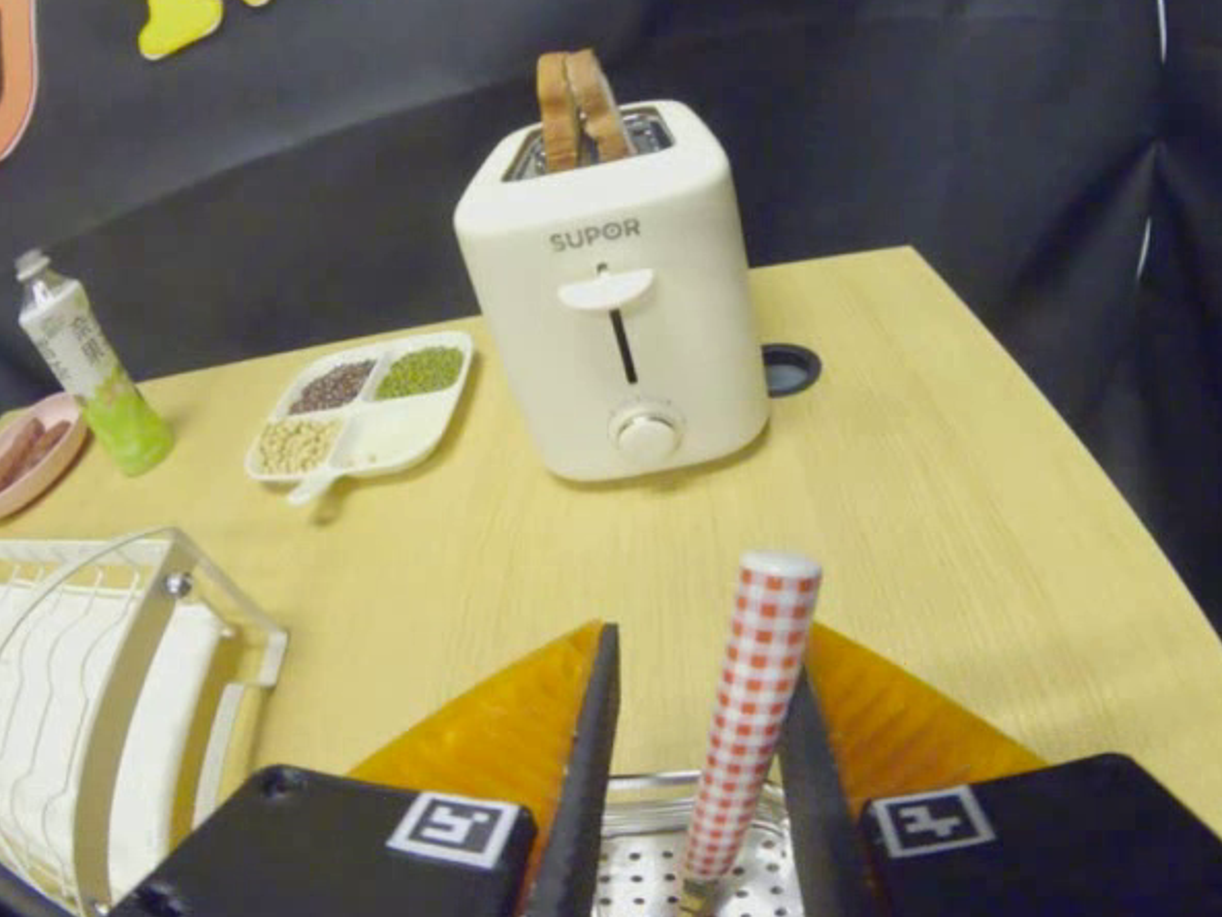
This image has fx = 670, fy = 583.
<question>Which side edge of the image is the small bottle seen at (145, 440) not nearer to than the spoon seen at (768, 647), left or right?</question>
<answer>Right</answer>
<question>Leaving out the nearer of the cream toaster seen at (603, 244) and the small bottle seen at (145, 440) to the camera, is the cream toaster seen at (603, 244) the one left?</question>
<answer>No</answer>
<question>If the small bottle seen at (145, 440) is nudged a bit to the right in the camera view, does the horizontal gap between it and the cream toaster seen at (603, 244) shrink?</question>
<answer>Yes</answer>
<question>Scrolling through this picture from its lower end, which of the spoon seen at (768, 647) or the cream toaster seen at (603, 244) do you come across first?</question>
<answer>The spoon</answer>
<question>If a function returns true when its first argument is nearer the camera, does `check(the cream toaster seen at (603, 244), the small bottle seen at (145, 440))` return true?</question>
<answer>Yes</answer>
